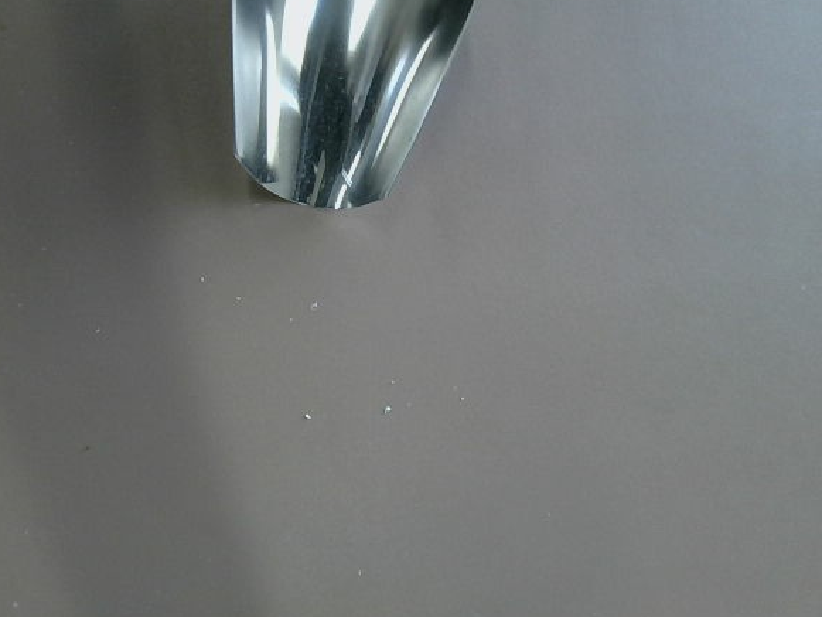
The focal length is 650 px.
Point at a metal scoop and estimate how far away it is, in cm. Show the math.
Location: (343, 48)
Opposite edges: (235, 88), (437, 88)
Size in pixels = 437 - 235 = 202 px
Actual size ≈ 8.4 cm
Distance = focal length × actual size / size in pixels = 650 × 8.4 / 202 = 27.0 cm
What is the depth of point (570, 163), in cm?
31.0
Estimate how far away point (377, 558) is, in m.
0.331
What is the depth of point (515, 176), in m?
0.309
